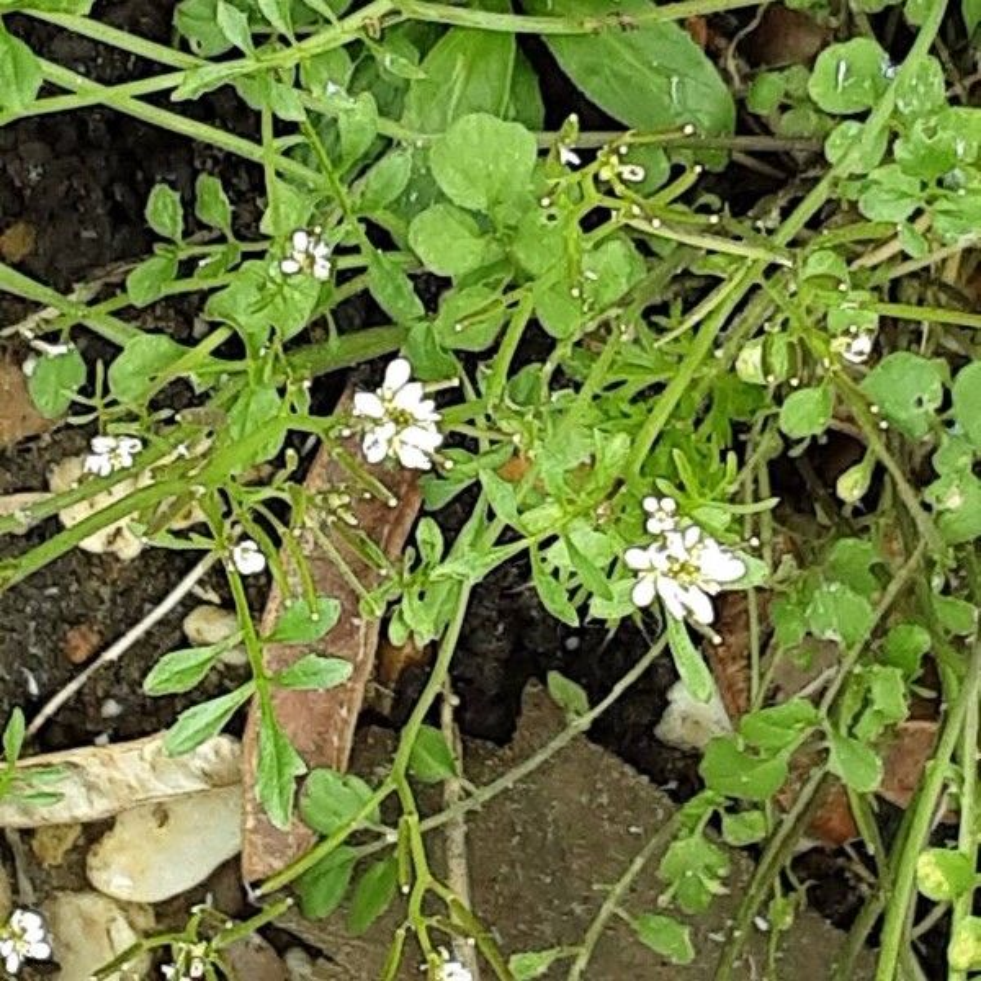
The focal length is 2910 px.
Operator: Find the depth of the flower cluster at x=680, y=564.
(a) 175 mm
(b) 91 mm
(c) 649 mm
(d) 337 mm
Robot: d
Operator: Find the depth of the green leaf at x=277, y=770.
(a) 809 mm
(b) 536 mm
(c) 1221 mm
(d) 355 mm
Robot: d
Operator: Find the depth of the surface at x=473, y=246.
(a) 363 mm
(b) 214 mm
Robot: a
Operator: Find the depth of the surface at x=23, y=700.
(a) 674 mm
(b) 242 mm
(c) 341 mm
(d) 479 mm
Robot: d
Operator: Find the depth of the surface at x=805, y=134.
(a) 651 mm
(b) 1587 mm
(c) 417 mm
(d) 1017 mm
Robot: c
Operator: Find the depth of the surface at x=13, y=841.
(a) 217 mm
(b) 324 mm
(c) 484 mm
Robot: c
